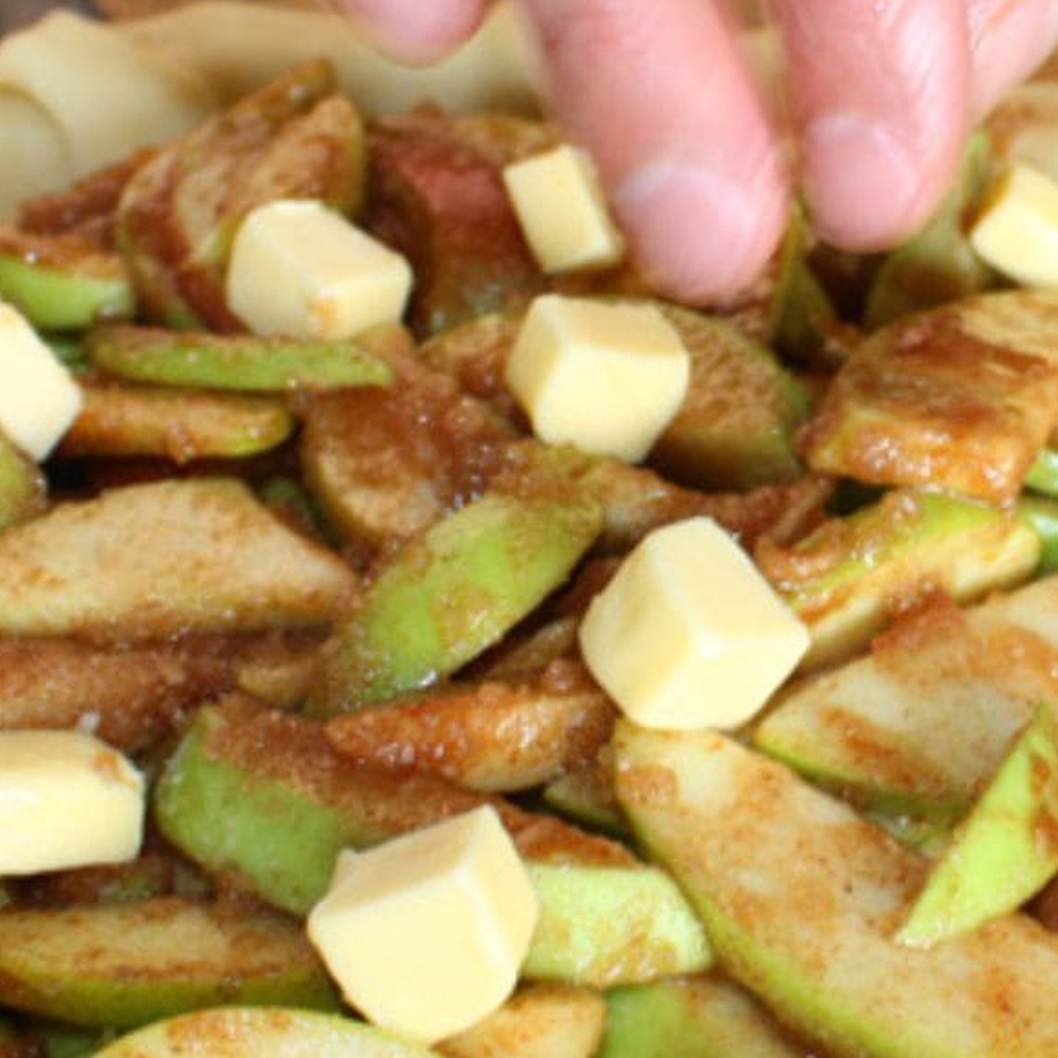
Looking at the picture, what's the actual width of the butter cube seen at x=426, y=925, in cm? roughly 2.1 cm
